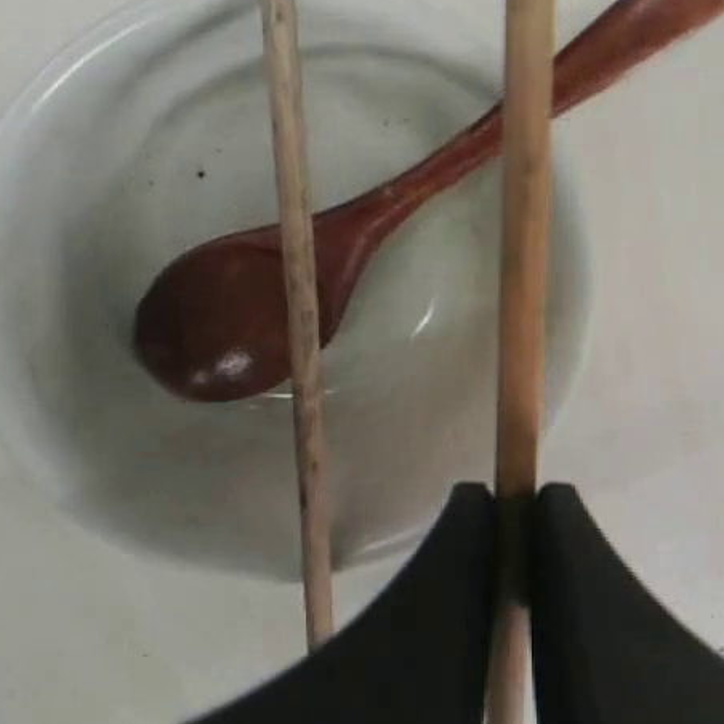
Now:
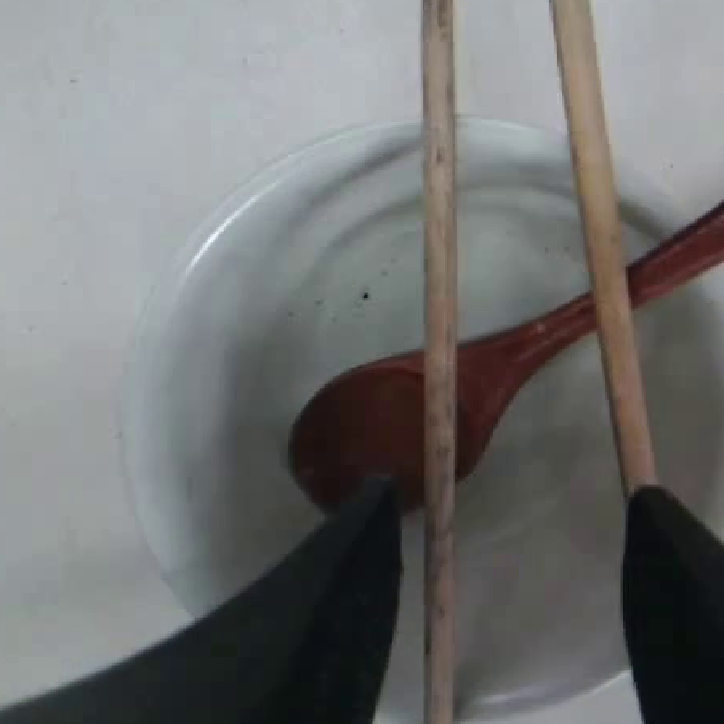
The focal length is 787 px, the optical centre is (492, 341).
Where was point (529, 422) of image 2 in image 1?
[379, 291]
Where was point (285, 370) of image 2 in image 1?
[123, 253]
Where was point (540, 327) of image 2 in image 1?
[389, 192]
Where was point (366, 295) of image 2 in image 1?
[201, 173]
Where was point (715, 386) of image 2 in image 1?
[551, 238]
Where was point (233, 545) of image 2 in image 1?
[92, 429]
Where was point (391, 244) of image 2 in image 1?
[224, 116]
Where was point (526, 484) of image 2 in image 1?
[380, 351]
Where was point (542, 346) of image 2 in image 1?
[392, 210]
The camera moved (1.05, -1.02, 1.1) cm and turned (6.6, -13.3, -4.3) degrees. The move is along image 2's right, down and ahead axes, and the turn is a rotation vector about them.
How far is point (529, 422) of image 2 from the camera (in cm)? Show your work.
Match in image 1: (379, 291)
Lens distortion: small
With the camera's turn undone = (379, 291) rotated by (-6.6, 13.3, 4.3) degrees = (563, 381)
Disparity in y = 381 - 422 = -41 px
Pixels from centre = 381 - 341 = 40 px
Depth = (focal length * move down - pixels from centre * move ahead) / disparity = (787 * (-1.02) - 40 * 1.1) / (-41) = (-802.74 - 44) / (-41) = -846.74 / (-41) = 20.7 cm
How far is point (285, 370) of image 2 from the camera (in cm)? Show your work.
Match in image 1: (123, 253)
Lens distortion: small
With the camera's turn undone = (123, 253) rotated by (-6.6, 13.3, 4.3) degrees = (333, 329)
Disparity in x = 333 - 285 = 48 px
Pixels from centre = 333 - 492 = -159 px
Depth = (focal length * move right - pixels from centre * move ahead) / disparity = (787 * 1.05 - (-159) * 1.1) / 48 = (826.35 - (-174.9)) / 48 = 1001.25 / 48 = 20.9 cm
